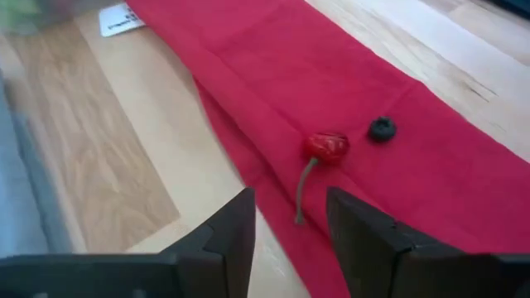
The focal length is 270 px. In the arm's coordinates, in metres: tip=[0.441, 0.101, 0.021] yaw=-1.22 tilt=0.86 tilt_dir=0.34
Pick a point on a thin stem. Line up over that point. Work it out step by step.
Thin stem: at (313, 161)
Going straight down, the gripper lands at: (286, 217)
Offset right in the image: about 0.014 m
Offset up in the image: about 0.027 m
Image right, in the arm's axes = (cos(yaw), sin(yaw)) = (cos(-1.22), sin(-1.22)) = (0.344, -0.939)
Image up, in the arm's axes = (-sin(yaw), cos(yaw)) = (0.939, 0.344)
Move = offset right * image right + offset up * image up = 0.014 * (0.344, -0.939) + 0.027 * (0.939, 0.344) = (0.030, -0.004) m
Goal = tip + move = (0.441, 0.101) + (0.030, -0.004) = (0.471, 0.097) m
Distance to move = sqrt(0.030^2 + (-0.004)^2) = 0.030 m
Lined up before moving (within 0.02 m)? 0.030 >= 0.02, so no
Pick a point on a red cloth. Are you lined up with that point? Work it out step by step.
Red cloth: at (293, 82)
Going straight down, the gripper lands at: (286, 217)
Offset right in the image: about 0.008 m
Offset up in the image: about 0.090 m
Image right, in the arm's axes = (cos(yaw), sin(yaw)) = (cos(-1.22), sin(-1.22)) = (0.344, -0.939)
Image up, in the arm's axes = (-sin(yaw), cos(yaw)) = (0.939, 0.344)
Move = offset right * image right + offset up * image up = 0.008 * (0.344, -0.939) + 0.090 * (0.939, 0.344) = (0.087, 0.023) m
Goal = tip + move = (0.441, 0.101) + (0.087, 0.023) = (0.528, 0.124) m
Distance to move = sqrt(0.087^2 + 0.023^2) = 0.090 m
Lined up (within 0.02 m)? 0.090 >= 0.02, so no
